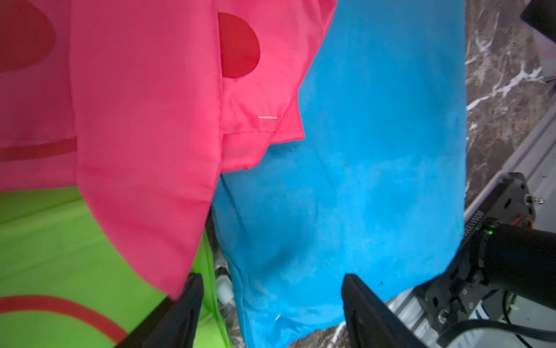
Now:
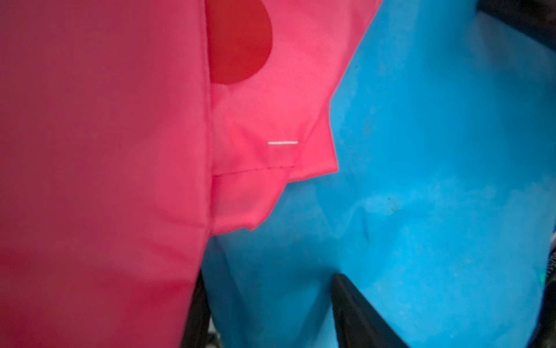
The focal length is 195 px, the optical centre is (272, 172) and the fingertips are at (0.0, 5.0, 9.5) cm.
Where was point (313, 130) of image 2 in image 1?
[287, 110]
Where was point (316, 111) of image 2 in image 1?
[289, 98]
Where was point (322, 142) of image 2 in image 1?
[293, 119]
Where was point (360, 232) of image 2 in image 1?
[322, 180]
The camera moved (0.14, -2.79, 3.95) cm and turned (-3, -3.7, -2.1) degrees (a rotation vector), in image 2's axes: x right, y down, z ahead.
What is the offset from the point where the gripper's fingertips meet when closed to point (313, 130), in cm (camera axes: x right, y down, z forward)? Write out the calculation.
Match in image 1: (287, 110)
Lens distortion: small, but non-square pixels can throw off triangulation
Depth ~ 7.6 cm
Right of the camera = (x - centre x) * depth / focal length = (313 - 272) * 7.6 / 195 = 1.6 cm
Down from the camera = (y - centre y) * depth / focal length = (130 - 172) * 7.6 / 195 = -1.6 cm
From the fingertips = (right, down, depth) - fingertips = (1.6, -1.6, 7.6) - (0.0, 5.0, 9.5) = (1.6, -6.6, -1.9) cm
Would closing now pinch that exact spot? no
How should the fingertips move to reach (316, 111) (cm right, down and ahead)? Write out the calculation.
Match in image 1: (289, 98)
Lens distortion: small, but non-square pixels can throw off triangulation
Depth ~ 7.6 cm
Right of the camera ~ 1.7 cm
Down from the camera ~ -2.2 cm
From the fingertips = (right, down, depth) - fingertips = (1.7, -2.2, 7.6) - (0.0, 5.0, 9.5) = (1.7, -7.2, -1.9) cm
Would closing now pinch that exact spot? no
